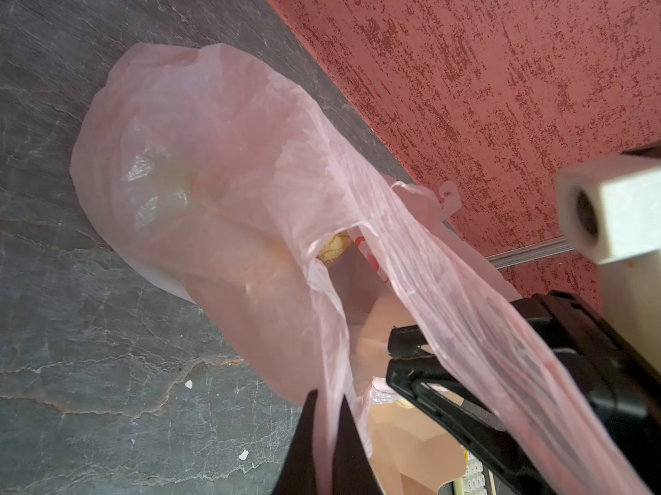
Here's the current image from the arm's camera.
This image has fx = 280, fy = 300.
Comparing point (x=38, y=249) with point (x=439, y=28), the object at greater depth is point (x=439, y=28).
The camera's distance to point (x=2, y=326) comes out to 17.2 cm.
Point (x=2, y=326) lies at a distance from point (x=648, y=137) of about 98.8 cm.
Along the optical axis, point (x=648, y=137) is offset behind point (x=0, y=246) by 40.1 cm.
The straight-line distance between point (x=38, y=249) and point (x=238, y=376) is 18.1 cm.
The distance from point (x=0, y=246) to point (x=409, y=70) is 62.5 cm.
Point (x=238, y=376) appears at a camera distance of 26.9 cm.
The camera depth at point (x=409, y=70) is 55.6 cm.
